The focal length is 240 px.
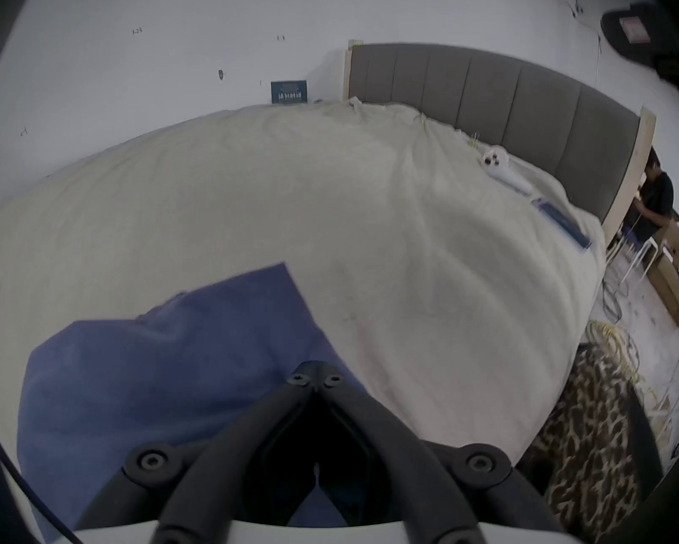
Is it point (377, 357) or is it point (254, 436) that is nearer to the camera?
point (254, 436)

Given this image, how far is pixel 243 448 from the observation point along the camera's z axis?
0.166ft

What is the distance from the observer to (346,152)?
0.390 m

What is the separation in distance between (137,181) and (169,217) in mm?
176

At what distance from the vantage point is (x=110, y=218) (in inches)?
8.41

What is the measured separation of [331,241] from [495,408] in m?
0.201

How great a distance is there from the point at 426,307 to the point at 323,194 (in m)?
0.183

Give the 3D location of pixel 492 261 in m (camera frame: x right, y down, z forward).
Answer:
(0.172, -0.010, 0.236)

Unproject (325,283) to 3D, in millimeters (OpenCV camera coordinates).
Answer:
(-11, 10, 193)

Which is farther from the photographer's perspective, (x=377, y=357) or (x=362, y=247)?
(x=362, y=247)

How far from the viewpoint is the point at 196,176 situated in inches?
11.74

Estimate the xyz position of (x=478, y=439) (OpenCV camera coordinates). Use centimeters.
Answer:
(9.4, 11.1, 11.7)

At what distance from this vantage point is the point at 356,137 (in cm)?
45.2

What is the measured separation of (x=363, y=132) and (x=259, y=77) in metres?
0.712

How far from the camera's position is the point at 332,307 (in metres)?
0.179

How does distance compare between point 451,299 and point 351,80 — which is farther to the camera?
point 351,80

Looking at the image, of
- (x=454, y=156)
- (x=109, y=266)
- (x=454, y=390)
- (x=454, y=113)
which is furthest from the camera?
(x=454, y=113)

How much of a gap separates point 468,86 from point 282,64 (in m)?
0.792

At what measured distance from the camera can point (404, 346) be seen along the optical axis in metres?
0.162

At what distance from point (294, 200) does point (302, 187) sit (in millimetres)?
32

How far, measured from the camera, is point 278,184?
0.291m

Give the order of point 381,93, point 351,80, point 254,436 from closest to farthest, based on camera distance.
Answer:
1. point 254,436
2. point 381,93
3. point 351,80

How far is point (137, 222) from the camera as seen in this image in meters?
0.215
